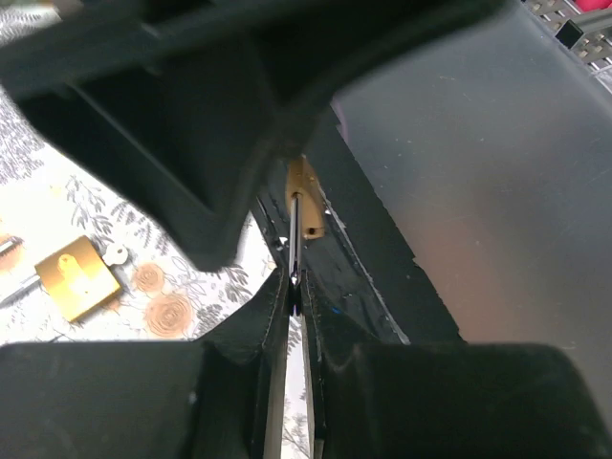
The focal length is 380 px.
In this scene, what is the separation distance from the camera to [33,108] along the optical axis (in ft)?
0.288

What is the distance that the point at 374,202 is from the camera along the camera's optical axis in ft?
1.315

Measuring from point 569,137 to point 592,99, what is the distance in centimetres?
8.4

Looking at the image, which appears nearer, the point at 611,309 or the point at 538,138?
the point at 611,309

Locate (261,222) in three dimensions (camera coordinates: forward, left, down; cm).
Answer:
(38.3, 3.8, -1.1)

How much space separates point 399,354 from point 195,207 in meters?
0.089

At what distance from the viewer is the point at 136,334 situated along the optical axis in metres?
0.328

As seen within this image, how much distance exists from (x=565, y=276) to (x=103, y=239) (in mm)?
468

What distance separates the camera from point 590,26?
20.57 inches

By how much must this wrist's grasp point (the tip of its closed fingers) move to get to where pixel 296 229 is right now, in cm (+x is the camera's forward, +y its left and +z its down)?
(0.2, -0.1, -1.9)

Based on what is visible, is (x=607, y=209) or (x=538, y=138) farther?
(x=538, y=138)

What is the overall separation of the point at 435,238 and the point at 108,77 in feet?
1.187

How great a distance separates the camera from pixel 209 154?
0.097 metres

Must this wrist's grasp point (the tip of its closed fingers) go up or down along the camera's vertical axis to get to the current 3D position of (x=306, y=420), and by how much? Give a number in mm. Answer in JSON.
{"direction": "down", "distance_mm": 137}

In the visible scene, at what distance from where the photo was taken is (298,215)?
15.8cm

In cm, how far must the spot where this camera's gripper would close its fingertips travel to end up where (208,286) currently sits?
21.9

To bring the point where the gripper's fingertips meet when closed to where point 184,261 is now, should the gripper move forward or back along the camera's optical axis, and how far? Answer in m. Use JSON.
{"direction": "forward", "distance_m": 0.209}

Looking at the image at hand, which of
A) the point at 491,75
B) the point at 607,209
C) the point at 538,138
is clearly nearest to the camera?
the point at 607,209

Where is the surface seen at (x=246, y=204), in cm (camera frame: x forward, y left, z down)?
(10.7, 1.5, -0.8)

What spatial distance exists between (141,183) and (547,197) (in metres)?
0.456

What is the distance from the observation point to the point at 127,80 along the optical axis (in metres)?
0.085

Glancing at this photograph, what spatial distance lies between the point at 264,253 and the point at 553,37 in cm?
53.7

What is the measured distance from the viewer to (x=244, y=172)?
0.323ft

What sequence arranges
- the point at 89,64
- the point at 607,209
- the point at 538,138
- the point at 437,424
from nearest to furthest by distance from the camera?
the point at 437,424, the point at 89,64, the point at 607,209, the point at 538,138

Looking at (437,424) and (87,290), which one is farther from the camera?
(87,290)

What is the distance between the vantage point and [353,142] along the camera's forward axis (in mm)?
433

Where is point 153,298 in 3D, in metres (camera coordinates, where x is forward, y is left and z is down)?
(0.341, 0.132, 0.060)
